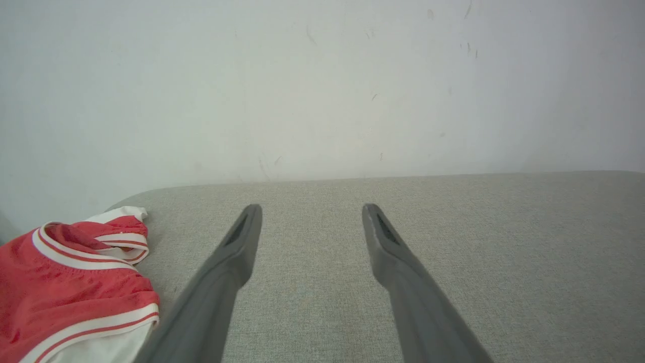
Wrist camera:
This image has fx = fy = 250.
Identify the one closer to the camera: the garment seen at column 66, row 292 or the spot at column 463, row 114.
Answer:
It's the garment seen at column 66, row 292.
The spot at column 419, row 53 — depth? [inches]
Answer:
17.4 in.
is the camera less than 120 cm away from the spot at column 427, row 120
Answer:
Yes
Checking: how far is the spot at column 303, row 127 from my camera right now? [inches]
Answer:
Its depth is about 20.3 in.
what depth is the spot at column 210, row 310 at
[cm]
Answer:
Roughly 6.1 cm.
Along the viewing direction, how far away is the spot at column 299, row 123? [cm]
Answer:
51.0 cm or so.
